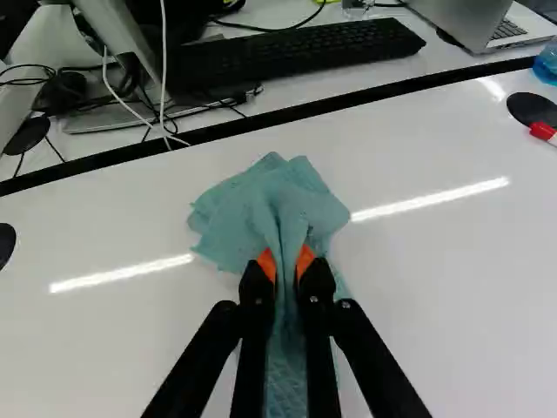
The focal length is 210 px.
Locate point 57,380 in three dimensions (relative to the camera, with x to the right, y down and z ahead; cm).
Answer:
(-23.1, 16.5, 19.5)

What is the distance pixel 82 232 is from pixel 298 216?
0.974 feet

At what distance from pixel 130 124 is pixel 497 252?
1.738ft

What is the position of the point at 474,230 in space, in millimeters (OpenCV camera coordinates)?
(217, 15, 236)

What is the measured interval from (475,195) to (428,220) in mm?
74

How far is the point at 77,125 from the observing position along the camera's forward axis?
337 millimetres

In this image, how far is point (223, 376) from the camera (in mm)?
191

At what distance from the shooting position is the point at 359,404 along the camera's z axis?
0.175m

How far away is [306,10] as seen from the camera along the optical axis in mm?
459

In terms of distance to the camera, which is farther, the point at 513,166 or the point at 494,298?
the point at 513,166

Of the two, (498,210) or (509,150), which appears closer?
(498,210)

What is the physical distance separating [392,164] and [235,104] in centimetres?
26.1

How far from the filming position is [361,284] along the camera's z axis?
21.9 cm

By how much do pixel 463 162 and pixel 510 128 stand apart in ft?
0.361

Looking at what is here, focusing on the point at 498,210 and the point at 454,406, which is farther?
the point at 498,210

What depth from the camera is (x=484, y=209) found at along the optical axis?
0.246 meters

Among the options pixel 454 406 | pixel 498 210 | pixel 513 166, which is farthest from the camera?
pixel 513 166

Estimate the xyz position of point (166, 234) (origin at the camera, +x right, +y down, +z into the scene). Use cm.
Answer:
(-15.0, 2.2, 25.8)

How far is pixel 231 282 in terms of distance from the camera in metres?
0.228

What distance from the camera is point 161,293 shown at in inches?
9.00

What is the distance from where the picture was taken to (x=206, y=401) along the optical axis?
0.100 m

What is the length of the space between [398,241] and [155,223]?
11.76 inches

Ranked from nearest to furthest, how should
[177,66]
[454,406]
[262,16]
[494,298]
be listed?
[454,406] → [494,298] → [177,66] → [262,16]
